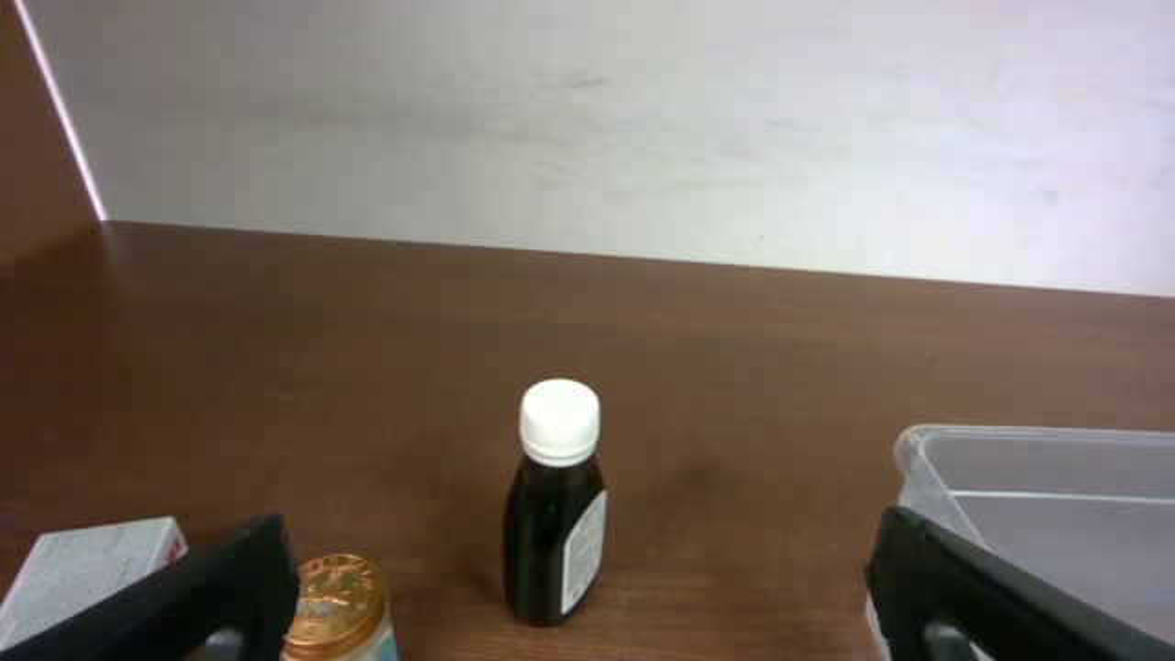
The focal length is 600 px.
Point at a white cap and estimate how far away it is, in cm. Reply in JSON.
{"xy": [560, 423], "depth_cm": 21.6}
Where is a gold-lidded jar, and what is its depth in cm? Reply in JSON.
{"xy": [340, 612], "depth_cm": 20.9}
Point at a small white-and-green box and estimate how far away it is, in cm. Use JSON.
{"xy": [83, 570], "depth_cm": 24.0}
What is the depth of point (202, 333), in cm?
45.5
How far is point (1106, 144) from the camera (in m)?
0.541
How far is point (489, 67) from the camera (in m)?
0.535
